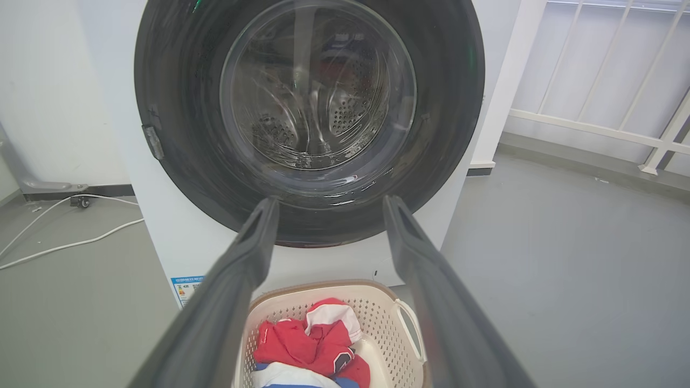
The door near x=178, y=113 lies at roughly 0.356 m from the camera.
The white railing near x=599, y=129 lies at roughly 1.454 m from the camera.
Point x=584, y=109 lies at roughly 1.473 m from the camera.
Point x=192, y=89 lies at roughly 0.355 m from the camera.
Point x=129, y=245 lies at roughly 0.796 m from the camera.
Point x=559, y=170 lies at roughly 1.426 m from the camera.
